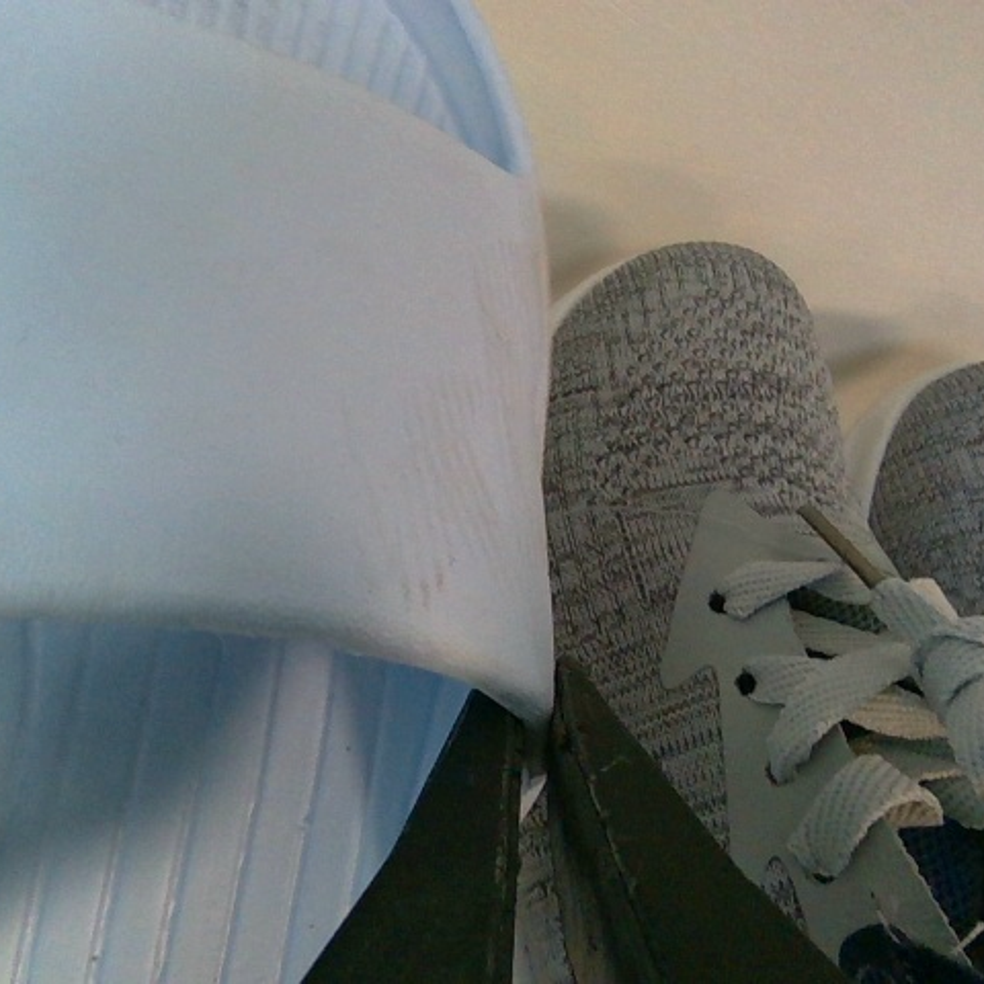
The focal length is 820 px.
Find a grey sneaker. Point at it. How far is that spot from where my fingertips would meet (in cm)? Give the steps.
Where the fingertips would meet: pixel (529, 685), depth ≈ 10.0 cm
Grey sneaker: pixel (700, 595), depth ≈ 13.7 cm
Ahead = object depth - fingertip depth = 13.7 - 10.0 = 3.7 cm
Right of the fingertips ≈ 3.1 cm
Down from the fingertips ≈ -0.7 cm
Distance = √(ahead² + right² + down²) = √(3.7² + 3.1² + (-0.7)²) = 4.9 cm
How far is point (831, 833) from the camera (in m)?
0.107
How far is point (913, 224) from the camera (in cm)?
21.3
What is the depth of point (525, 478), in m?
0.098
